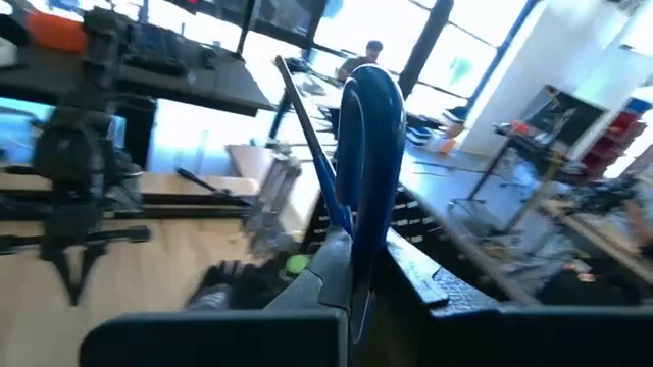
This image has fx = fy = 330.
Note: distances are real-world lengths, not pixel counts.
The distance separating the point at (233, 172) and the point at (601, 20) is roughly 15.0 ft.
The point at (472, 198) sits 12.1 ft from the camera.
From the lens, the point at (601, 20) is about 12.1 ft away.
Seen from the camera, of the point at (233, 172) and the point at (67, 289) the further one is the point at (233, 172).
